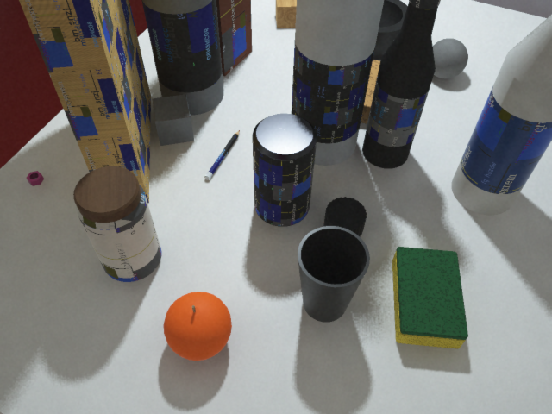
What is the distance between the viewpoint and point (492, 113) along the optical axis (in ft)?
1.75

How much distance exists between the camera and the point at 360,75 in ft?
1.85

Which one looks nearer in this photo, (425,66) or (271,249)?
(425,66)

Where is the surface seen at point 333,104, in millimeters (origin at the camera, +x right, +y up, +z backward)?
(64, 115, -586)

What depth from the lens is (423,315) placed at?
0.51 metres

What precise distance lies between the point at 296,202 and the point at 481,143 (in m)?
0.21

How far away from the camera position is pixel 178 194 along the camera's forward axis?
0.64 m

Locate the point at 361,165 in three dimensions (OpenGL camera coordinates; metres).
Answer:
(0.110, 0.054, -0.669)

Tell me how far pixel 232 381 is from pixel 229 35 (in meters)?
0.47

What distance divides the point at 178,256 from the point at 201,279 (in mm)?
41

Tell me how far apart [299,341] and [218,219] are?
17.5 cm

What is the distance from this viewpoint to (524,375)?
0.51 m

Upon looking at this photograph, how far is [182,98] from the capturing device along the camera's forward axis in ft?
2.21

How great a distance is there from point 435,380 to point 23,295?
1.407 ft

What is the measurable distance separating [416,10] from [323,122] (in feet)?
0.52

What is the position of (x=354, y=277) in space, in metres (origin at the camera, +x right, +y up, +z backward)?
(0.077, -0.069, -0.514)

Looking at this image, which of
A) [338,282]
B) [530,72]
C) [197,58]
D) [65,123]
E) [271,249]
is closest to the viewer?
[530,72]

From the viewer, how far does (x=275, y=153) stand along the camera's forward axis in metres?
0.51

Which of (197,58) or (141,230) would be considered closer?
(141,230)

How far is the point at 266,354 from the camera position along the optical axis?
0.52m

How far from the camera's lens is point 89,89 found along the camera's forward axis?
485 millimetres

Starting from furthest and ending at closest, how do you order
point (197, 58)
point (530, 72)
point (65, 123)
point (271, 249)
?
point (65, 123) > point (197, 58) > point (271, 249) > point (530, 72)
